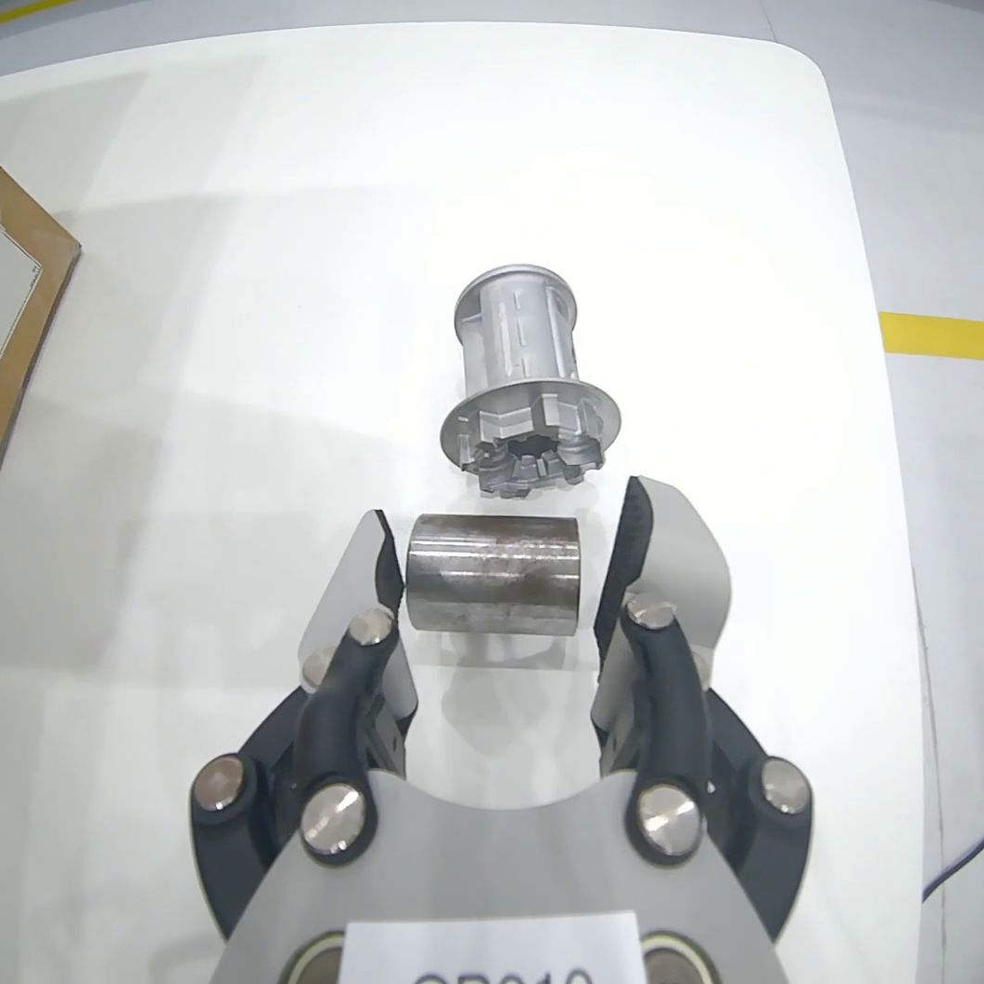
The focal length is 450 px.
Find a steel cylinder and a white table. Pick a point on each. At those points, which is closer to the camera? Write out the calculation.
Steel cylinder: at (493, 571), depth ≈ 11.7 cm
White table: at (593, 187), depth ≈ 21.4 cm
Depths: 11.7 < 21.4
Closer: steel cylinder
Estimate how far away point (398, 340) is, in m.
0.196
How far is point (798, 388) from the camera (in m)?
0.184
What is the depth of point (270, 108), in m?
0.237
